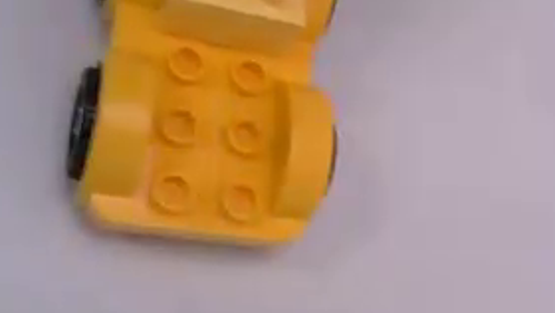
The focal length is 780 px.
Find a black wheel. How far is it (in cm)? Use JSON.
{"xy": [90, 82], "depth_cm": 17.3}
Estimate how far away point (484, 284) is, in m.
0.226
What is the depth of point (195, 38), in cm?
18.9
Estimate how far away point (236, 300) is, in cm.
19.4
